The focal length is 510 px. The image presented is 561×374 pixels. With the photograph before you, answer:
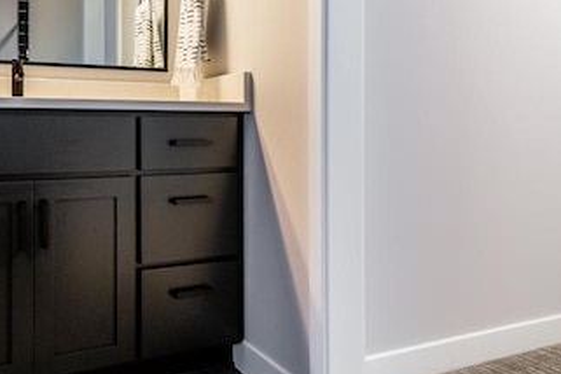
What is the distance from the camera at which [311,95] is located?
1.40 m

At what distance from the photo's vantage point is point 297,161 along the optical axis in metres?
1.49

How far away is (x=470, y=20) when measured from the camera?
6.02 feet

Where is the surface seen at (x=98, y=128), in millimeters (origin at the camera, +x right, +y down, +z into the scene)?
(-538, -172, 1441)

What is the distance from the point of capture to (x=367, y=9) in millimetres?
1595

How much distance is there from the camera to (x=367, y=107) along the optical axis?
64.8 inches

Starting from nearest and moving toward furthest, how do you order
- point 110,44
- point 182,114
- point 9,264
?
point 9,264
point 182,114
point 110,44

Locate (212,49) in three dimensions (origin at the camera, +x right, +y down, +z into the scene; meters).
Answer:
(-0.26, -0.53, 1.90)

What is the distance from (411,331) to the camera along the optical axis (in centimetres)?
185

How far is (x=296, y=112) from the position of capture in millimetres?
1478

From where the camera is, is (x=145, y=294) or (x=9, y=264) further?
(x=145, y=294)

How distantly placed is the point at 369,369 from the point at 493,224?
691mm

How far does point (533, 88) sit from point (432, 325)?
3.09 feet

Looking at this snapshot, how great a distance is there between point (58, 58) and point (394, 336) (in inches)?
61.3

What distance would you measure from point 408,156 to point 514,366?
33.1 inches

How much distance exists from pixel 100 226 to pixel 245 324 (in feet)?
2.01

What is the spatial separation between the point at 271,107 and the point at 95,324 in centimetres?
84

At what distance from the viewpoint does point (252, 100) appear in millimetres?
1689

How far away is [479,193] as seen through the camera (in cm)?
195

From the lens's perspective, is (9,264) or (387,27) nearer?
(9,264)

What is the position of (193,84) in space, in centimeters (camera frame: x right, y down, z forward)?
(-33, -39, 188)

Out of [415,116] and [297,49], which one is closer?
[297,49]

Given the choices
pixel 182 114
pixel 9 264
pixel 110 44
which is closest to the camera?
pixel 9 264
